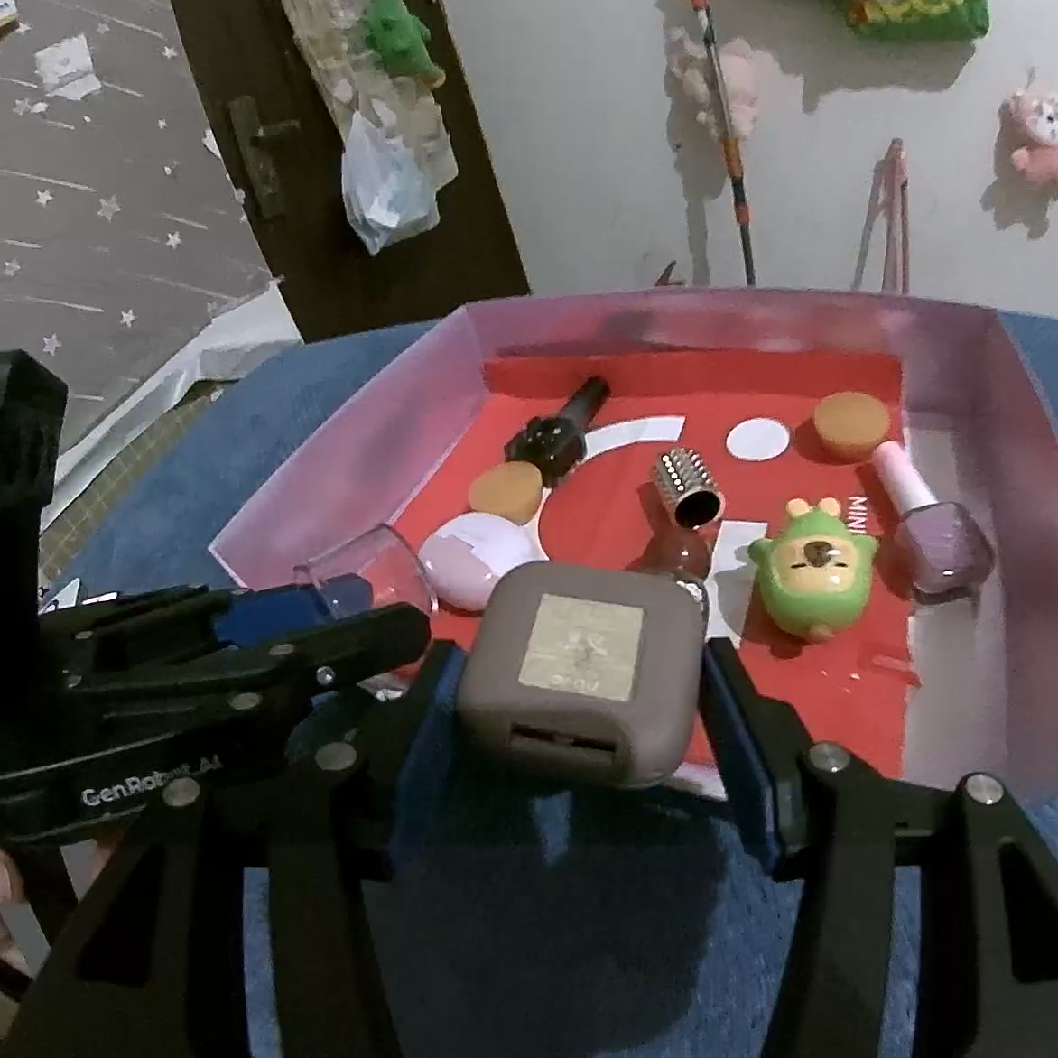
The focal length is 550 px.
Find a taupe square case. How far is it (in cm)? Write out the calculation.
Pixel: (582, 670)
Endpoints: (468, 659), (697, 688)
Size in the image = sqrt((697 - 468)^2 + (688 - 659)^2) = 231 px
Actual size: about 4.6 cm
Depth = focal length * actual size / size in the image = 550 * 4.6 / 231 = 11.0 cm
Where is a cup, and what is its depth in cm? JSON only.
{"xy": [361, 570], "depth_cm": 15.9}
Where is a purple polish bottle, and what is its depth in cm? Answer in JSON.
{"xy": [934, 539], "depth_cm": 17.7}
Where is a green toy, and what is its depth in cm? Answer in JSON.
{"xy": [812, 575], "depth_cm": 16.7}
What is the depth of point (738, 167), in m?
1.002
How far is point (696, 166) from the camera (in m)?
1.151
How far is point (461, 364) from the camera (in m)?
0.341
